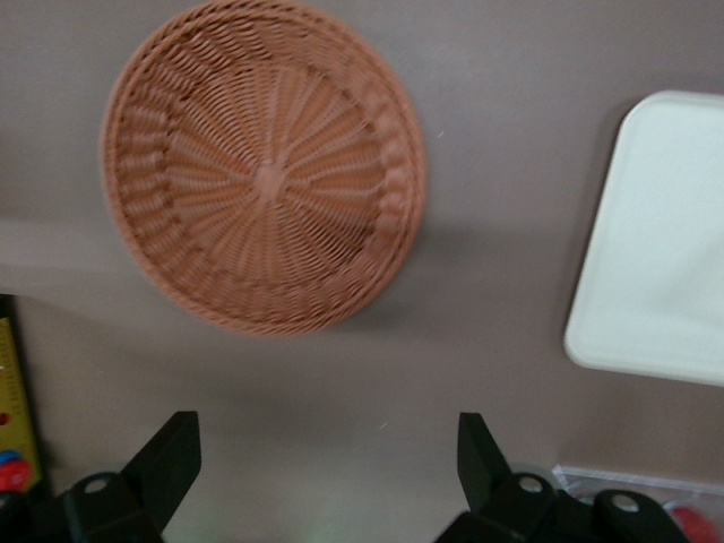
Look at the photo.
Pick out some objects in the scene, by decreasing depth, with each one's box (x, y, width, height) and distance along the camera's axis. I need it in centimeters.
clear plastic container: [552, 465, 172, 78], 50.2 cm
white plastic tray: [564, 92, 160, 294], 43.8 cm
round wicker basket: [102, 0, 323, 335], 42.6 cm

